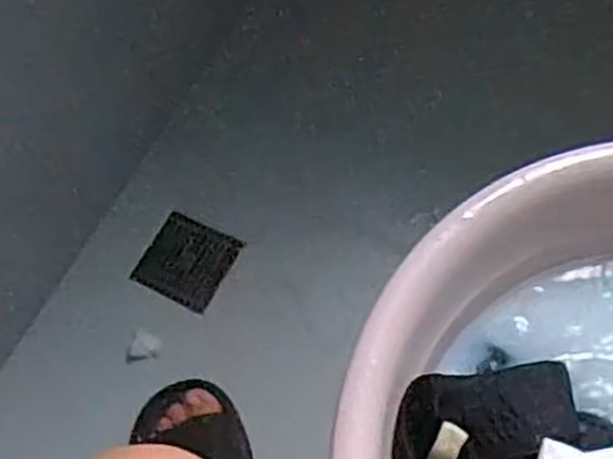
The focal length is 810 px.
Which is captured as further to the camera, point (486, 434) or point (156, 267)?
point (156, 267)

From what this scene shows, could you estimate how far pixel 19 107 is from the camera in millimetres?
867

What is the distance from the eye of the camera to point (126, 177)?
94.1 cm

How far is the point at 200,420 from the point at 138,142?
1.109ft

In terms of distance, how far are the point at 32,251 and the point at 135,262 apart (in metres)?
0.11

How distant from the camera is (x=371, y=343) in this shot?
1.449ft

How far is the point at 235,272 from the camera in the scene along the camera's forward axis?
3.017ft

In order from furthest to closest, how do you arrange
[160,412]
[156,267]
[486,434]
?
[156,267] > [160,412] > [486,434]

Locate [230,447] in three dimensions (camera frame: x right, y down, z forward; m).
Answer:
(-0.075, 0.216, 0.800)

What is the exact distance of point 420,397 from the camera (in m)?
0.46

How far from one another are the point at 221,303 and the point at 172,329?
2.41 inches

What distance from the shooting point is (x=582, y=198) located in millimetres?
490

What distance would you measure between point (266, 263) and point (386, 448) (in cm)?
51.0

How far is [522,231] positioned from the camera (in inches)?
19.20

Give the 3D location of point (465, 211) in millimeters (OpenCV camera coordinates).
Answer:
(92, -10, 473)

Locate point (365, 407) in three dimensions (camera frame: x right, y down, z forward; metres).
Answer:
(0.031, 0.094, 0.426)

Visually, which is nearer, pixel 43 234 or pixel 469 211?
pixel 469 211

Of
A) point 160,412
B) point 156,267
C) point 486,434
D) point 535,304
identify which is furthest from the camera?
point 156,267

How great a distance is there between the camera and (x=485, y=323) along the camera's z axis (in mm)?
515

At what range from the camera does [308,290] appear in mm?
936

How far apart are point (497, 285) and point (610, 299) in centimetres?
7.7

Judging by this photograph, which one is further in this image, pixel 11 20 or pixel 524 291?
pixel 11 20

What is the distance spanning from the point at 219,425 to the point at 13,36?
45.8 cm
